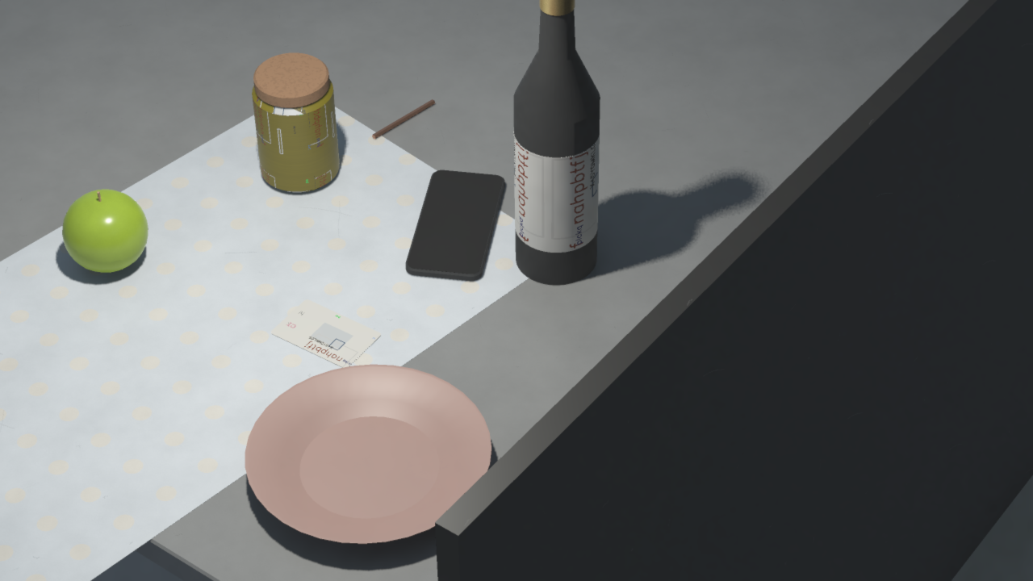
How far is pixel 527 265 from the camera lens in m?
1.996

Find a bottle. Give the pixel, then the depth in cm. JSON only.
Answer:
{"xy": [556, 156], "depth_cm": 189.6}

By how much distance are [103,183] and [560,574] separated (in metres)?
0.724

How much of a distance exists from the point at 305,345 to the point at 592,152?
0.308 metres

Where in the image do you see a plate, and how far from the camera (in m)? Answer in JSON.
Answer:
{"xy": [366, 453], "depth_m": 1.837}

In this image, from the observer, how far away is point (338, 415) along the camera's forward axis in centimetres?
186.7

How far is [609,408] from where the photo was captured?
1.579m

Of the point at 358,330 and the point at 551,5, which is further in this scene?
the point at 358,330

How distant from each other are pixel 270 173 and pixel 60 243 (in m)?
0.210

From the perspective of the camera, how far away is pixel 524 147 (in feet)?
6.250

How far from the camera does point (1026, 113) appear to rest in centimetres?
212.0

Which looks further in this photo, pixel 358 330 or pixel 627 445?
pixel 358 330

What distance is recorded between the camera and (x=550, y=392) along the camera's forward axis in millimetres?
1895

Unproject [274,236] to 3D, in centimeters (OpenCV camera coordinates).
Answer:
(-22.8, -5.1, 205.2)

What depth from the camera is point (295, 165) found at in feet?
6.793

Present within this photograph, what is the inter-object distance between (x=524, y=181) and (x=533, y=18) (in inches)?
16.82

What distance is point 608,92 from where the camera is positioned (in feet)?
7.268

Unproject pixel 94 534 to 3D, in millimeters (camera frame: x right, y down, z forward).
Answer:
(-346, 200, 1777)

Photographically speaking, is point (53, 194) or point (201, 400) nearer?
point (201, 400)
